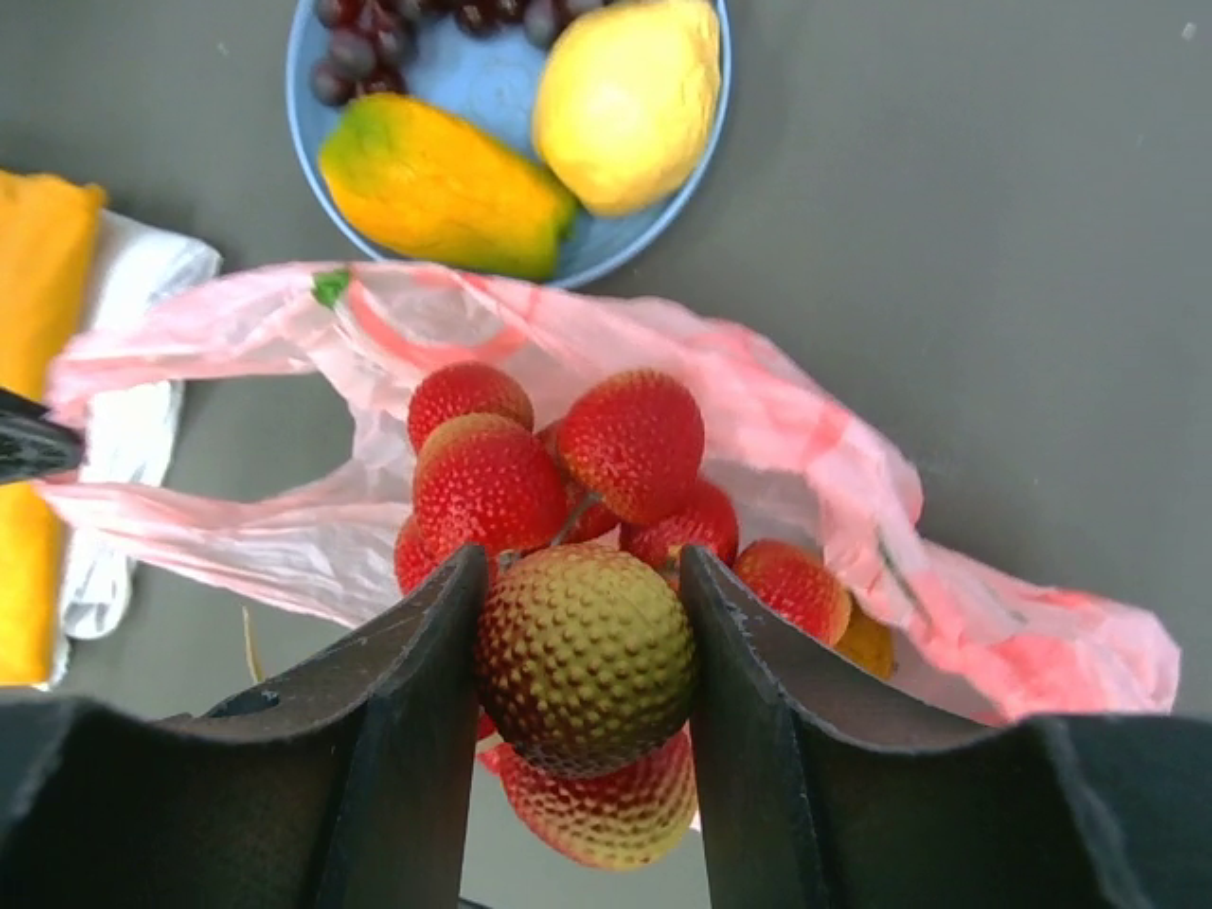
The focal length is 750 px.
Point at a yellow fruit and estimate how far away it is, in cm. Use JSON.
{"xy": [629, 89], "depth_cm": 27.1}
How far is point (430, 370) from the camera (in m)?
0.23
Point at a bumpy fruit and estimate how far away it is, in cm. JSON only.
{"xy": [588, 667], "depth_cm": 11.0}
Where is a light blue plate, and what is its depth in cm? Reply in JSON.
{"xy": [485, 80], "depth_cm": 34.8}
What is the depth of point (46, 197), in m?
0.33
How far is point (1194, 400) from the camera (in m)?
0.32
